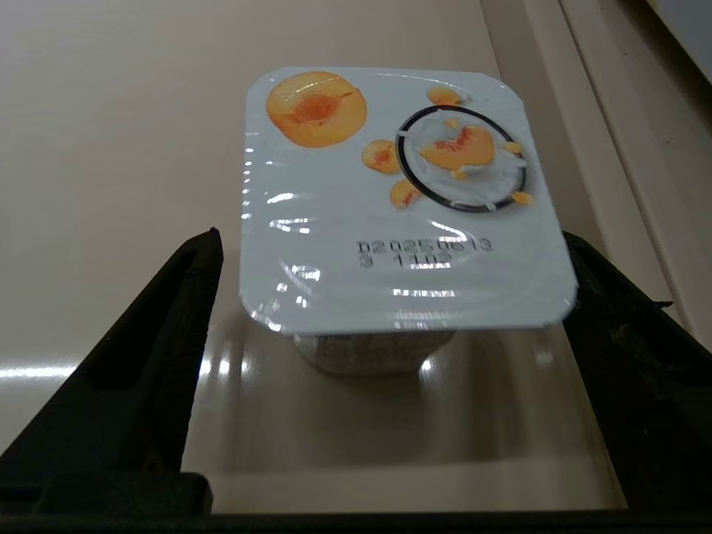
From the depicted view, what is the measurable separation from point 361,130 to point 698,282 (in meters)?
0.109

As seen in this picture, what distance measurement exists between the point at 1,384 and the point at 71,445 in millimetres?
88

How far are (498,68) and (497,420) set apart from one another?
0.146 metres

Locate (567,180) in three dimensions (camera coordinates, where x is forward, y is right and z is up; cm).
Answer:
(15.8, 6.8, 2.8)

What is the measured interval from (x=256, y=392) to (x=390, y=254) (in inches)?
2.64

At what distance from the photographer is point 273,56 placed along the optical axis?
0.200m

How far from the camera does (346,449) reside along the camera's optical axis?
13.1cm

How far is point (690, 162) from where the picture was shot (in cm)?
19.6

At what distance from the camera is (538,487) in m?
0.131

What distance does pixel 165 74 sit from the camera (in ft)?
0.620

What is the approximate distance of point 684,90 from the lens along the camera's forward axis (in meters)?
0.214

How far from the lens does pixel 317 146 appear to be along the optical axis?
0.101m

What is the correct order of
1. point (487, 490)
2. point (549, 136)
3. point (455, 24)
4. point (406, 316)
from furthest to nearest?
point (455, 24) > point (549, 136) > point (487, 490) > point (406, 316)

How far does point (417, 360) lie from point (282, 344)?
40mm

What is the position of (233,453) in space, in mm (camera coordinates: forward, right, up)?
(128, -33, -49)

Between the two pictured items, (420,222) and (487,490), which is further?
(487,490)

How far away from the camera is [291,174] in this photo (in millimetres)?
98

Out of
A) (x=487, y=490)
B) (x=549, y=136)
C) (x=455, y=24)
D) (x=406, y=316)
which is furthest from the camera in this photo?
(x=455, y=24)

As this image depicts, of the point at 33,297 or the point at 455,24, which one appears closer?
the point at 33,297

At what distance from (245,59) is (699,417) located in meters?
0.190

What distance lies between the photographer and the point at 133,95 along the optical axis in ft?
0.598

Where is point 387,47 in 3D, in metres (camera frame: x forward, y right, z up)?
(0.208, 0.013, 0.093)

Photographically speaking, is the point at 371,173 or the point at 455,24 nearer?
the point at 371,173
